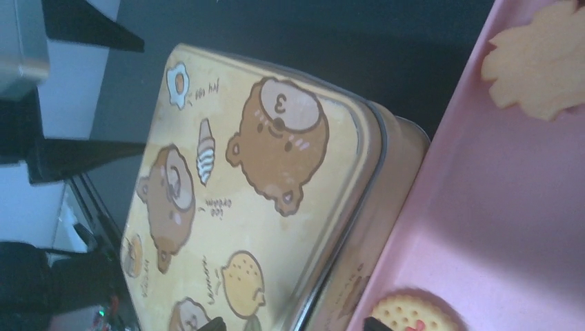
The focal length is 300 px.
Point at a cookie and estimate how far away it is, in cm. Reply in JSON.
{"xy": [532, 67], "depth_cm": 11.4}
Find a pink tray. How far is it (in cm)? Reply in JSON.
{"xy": [486, 244], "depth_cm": 12.9}
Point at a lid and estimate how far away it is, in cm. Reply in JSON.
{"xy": [263, 151], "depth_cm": 13.2}
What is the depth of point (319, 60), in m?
0.201
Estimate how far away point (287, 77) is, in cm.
12.3
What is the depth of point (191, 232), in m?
0.171
